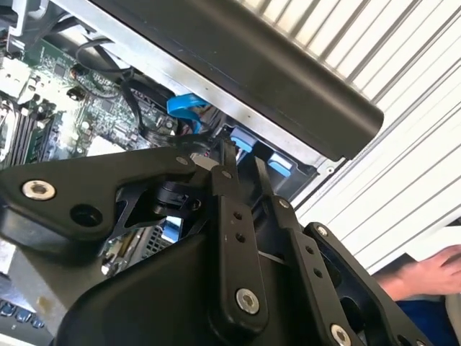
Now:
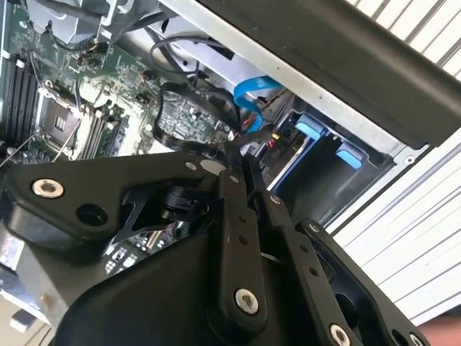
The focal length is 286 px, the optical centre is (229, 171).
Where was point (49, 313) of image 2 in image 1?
on the gripper
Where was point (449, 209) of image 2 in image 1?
[374, 190]
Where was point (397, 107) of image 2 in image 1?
[318, 126]
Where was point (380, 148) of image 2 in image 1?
[305, 160]
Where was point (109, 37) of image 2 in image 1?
[22, 47]
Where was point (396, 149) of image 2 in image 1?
[318, 161]
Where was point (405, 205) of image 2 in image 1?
[338, 189]
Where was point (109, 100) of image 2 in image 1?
[36, 95]
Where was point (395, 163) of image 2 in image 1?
[319, 173]
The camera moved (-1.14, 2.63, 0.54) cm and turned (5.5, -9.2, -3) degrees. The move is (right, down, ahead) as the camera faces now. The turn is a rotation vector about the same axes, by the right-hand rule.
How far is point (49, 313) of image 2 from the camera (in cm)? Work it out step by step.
In image 1: it moves with the camera, so can't triangulate
Estimated depth ≈ 6.3 cm
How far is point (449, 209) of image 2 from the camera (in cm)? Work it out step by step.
In image 1: (374, 190)
Lens distortion: small
Corrected for the turn = (374, 190) rotated by (-5.5, 9.2, 3) degrees = (438, 231)
Shift in y = 231 - 209 = 22 px
Pixels from centre = 231 - 171 = 60 px
Depth = (focal length * move down - pixels from centre * move ahead) / shift = (286 * 2.63 - 60 * 0.54) / 22 = (752.18 - 32.4) / 22 = 719.78 / 22 = 32.7 cm
